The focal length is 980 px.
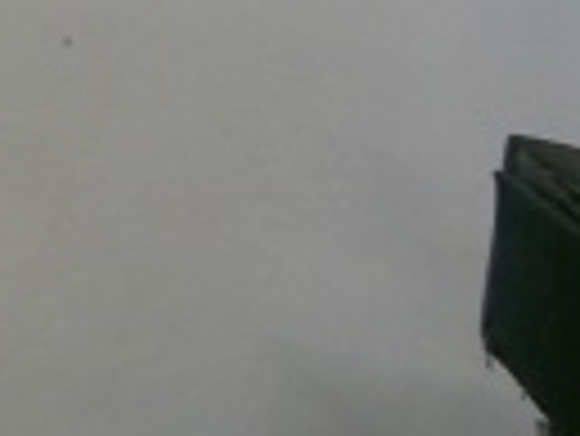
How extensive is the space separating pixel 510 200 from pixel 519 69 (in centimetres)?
6.9

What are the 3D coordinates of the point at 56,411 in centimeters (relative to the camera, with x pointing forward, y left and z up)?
(12.6, 3.1, -2.5)

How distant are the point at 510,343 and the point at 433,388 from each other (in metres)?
0.04

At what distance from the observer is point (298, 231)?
14.4 centimetres

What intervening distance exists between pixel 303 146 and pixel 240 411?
0.04 metres

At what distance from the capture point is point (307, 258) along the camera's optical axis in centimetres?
14.2

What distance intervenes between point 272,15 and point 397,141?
3.0 cm

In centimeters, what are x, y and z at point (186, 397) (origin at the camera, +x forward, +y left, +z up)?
(13.0, 1.4, -2.3)

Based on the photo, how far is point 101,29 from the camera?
0.16m

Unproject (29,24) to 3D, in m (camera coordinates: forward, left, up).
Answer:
(0.157, 0.043, 0.032)

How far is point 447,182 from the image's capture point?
0.15 meters

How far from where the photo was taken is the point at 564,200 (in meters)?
0.09

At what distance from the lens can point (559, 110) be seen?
159mm

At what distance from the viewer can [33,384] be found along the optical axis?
12.8 cm

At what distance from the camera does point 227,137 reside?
15.0 centimetres

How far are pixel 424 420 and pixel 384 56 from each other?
5.9 centimetres

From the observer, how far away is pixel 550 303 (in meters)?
0.09

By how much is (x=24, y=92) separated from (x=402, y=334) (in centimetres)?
6.8
